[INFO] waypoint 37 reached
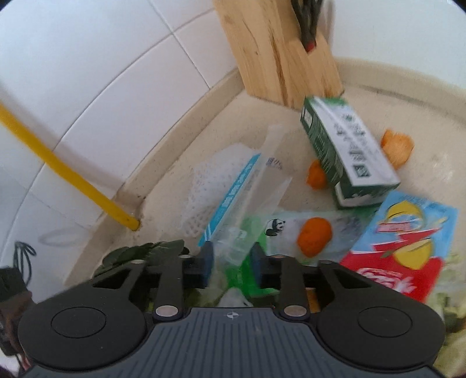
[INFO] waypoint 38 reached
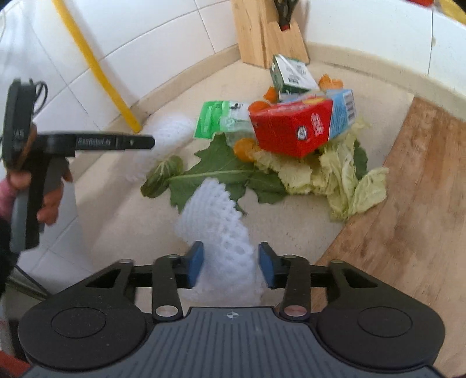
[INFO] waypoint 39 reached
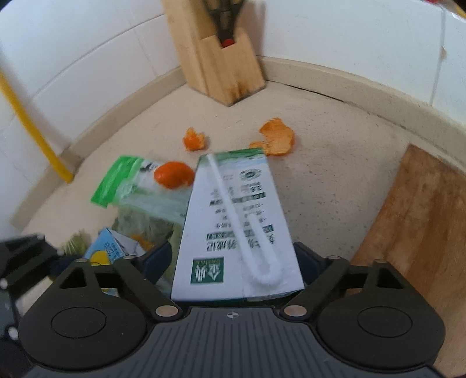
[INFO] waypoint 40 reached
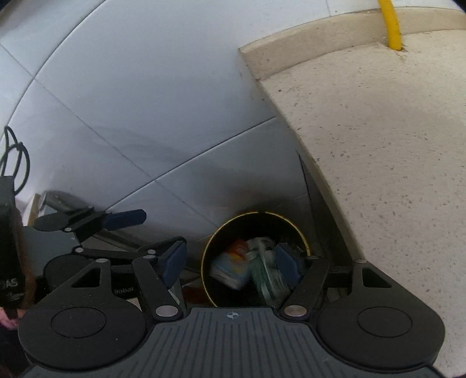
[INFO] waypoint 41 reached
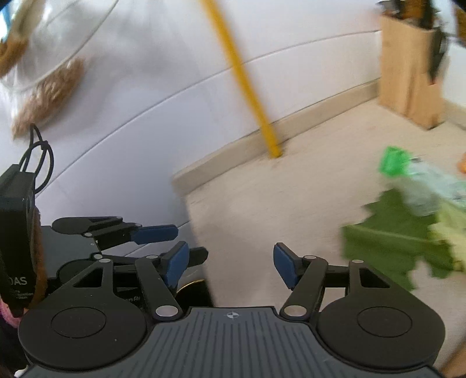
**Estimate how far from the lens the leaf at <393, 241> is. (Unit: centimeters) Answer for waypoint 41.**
18.6 cm.

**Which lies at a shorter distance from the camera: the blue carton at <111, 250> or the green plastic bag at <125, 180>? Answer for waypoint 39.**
The blue carton is the nearer one.

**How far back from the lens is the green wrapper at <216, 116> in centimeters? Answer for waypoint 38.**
27.2 cm.

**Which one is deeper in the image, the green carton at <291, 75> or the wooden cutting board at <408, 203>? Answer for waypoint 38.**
The farther one is the green carton.

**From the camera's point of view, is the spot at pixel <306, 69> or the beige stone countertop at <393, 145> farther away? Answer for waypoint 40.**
The spot at pixel <306, 69>, by depth.

